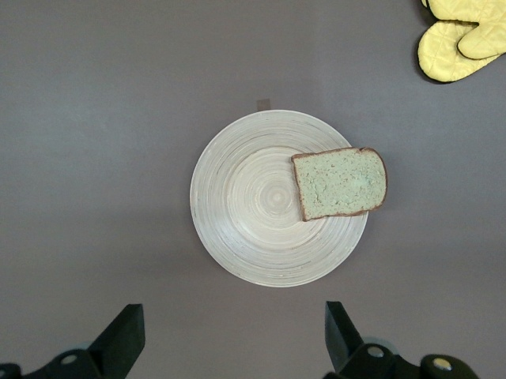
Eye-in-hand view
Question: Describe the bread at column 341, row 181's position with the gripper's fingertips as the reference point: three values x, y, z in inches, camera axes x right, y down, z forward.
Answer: (5.8, -3.1, 12.8)

